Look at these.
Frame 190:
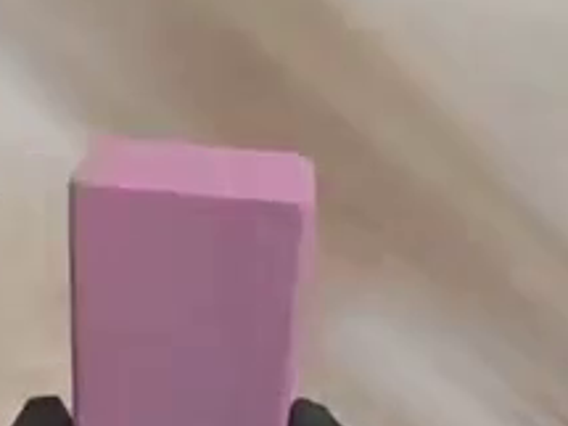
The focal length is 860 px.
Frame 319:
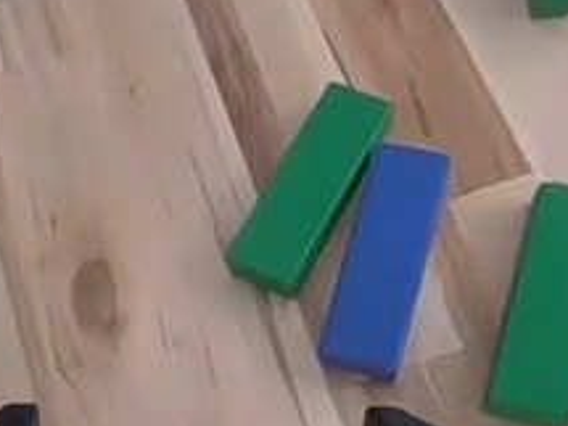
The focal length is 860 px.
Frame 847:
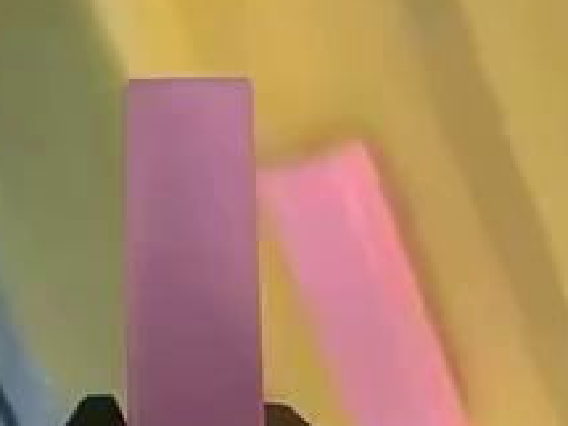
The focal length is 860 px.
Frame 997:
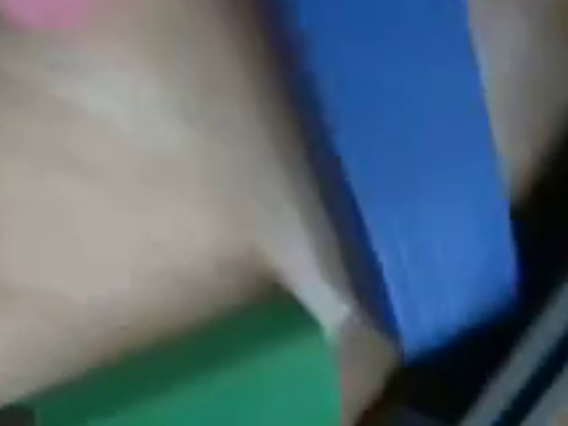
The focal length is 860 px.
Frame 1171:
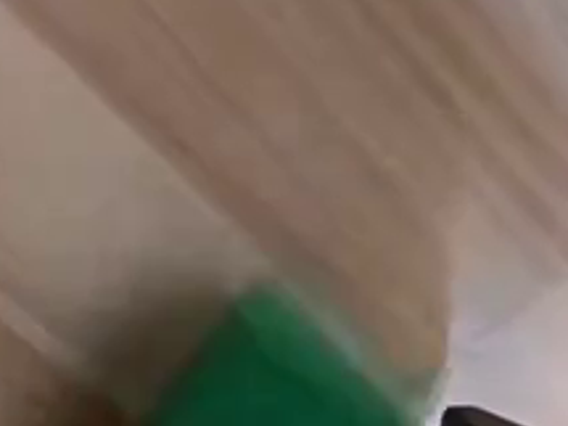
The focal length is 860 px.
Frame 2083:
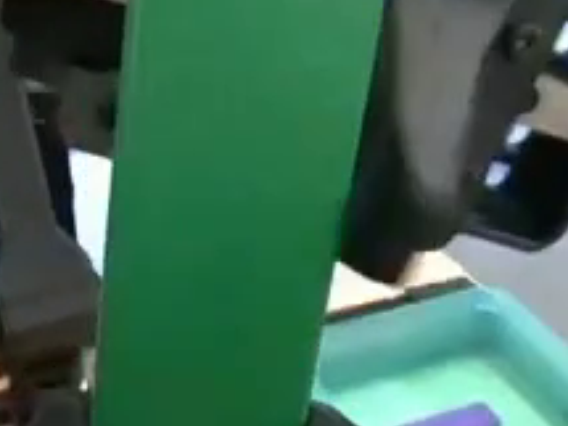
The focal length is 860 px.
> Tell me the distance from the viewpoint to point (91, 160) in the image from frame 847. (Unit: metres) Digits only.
0.218
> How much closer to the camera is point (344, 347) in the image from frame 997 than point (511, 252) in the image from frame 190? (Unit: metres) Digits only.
0.035
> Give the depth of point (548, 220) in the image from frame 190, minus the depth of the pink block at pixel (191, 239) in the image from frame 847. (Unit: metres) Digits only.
0.111
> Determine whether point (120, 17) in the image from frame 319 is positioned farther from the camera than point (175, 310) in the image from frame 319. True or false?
True
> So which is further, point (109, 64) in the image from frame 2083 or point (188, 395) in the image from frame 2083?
point (109, 64) in the image from frame 2083
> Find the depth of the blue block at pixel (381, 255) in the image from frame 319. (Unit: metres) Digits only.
0.280
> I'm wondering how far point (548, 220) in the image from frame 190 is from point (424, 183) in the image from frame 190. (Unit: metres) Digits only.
0.027
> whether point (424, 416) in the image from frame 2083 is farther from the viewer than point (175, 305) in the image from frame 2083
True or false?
True
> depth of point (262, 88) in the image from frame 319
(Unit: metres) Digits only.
0.328
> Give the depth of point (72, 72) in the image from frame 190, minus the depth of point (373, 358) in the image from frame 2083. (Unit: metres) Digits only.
-0.492
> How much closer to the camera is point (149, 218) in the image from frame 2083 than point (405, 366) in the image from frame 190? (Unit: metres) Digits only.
0.115
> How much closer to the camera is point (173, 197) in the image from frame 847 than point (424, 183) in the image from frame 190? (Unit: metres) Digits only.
0.109
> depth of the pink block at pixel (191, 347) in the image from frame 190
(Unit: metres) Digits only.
0.086
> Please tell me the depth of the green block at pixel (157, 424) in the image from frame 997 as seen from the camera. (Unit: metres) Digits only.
0.141
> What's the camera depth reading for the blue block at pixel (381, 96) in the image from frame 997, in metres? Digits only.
0.126
